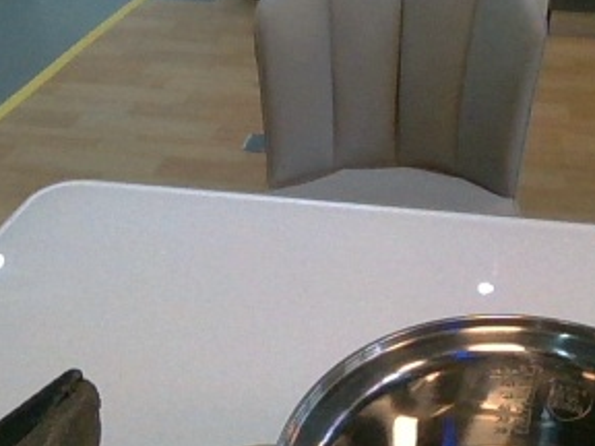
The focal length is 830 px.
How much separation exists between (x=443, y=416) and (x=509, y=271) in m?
0.331

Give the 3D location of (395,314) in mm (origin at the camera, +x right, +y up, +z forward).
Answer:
(83, -78, 692)

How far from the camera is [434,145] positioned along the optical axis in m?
1.513

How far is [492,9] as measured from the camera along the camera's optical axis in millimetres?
1339

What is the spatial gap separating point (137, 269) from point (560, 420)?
44.1cm

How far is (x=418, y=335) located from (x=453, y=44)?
1.062 meters

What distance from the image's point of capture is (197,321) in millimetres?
697

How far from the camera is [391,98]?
1504 mm

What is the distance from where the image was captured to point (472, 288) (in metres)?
0.723

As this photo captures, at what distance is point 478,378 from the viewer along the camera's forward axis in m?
0.432

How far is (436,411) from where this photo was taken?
43.3cm

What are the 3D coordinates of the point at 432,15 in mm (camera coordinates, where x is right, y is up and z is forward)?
(234, 357, 1408)

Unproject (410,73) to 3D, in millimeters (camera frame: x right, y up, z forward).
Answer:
(203, 268, 1470)

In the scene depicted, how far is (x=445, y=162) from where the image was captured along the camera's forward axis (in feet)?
4.979

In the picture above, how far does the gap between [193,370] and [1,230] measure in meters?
0.297

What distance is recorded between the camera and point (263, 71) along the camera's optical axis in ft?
4.631
